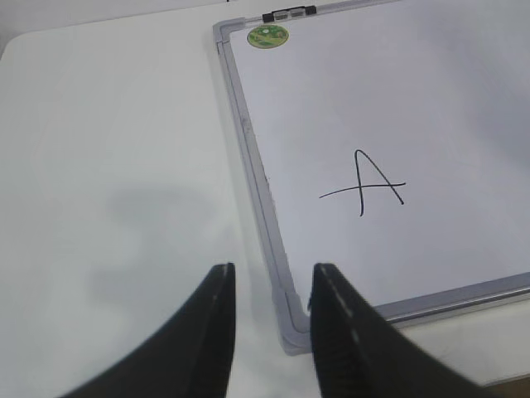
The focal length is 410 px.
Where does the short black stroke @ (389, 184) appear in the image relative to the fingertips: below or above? above
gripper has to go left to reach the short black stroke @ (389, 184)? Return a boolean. false
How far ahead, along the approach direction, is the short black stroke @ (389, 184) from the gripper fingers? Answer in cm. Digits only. 26.1
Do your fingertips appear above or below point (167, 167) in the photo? below
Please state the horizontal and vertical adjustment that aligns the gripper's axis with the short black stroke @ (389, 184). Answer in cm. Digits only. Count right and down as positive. [11.3, 6.1]
